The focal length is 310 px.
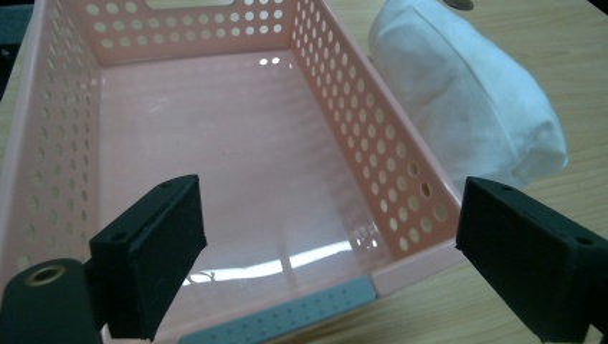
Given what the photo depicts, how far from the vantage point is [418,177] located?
18.4cm

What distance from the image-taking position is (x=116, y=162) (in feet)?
0.80

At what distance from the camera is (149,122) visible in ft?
0.89

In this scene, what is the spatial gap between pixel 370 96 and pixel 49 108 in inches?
7.95

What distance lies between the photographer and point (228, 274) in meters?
0.21

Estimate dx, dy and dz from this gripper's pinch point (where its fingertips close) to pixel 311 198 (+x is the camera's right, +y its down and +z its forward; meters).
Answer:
(-0.003, 0.013, 0.133)

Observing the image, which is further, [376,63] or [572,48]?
[572,48]

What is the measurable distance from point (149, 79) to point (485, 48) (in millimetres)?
292

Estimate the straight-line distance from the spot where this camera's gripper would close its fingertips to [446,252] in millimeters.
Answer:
71

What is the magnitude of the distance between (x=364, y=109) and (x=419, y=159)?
6.3 centimetres

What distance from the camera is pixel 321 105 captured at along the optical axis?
295 mm

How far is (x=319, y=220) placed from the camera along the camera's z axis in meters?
0.24

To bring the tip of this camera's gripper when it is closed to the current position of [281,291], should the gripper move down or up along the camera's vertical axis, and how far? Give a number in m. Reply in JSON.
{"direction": "down", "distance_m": 0.072}

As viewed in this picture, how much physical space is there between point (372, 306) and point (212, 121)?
0.656 ft

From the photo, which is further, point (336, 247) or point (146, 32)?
point (146, 32)

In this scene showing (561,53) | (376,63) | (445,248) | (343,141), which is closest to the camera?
(445,248)

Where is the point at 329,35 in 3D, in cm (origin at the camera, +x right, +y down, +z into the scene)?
(2.1, -11.4, 25.7)

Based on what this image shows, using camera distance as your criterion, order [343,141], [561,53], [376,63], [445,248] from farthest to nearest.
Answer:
[561,53] > [376,63] > [343,141] > [445,248]

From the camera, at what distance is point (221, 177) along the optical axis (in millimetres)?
249

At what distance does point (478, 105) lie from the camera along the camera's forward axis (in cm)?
20.7

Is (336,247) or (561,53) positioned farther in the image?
(561,53)

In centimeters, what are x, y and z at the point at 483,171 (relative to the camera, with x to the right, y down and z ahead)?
(11.4, -0.1, 19.6)

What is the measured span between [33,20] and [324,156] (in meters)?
0.22

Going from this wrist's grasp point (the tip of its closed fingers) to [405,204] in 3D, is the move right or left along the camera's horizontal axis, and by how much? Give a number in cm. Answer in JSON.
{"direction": "right", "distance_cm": 5.6}

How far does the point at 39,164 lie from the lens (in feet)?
0.53

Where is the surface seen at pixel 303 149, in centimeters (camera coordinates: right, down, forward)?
(-0.1, -2.0, 27.2)

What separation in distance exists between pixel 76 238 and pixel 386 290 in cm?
17.5
